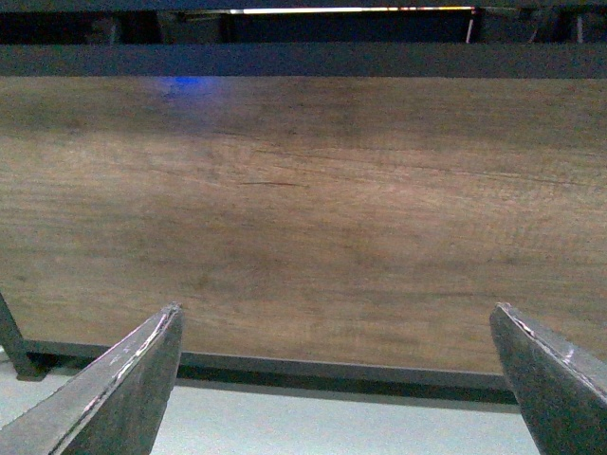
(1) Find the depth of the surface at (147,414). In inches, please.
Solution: 3in
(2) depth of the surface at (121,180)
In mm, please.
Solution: 449mm
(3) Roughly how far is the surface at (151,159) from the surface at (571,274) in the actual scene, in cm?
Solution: 52cm
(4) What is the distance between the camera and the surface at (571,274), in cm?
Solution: 45cm
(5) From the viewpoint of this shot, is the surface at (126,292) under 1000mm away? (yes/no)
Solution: yes
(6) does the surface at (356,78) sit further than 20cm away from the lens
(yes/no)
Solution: yes
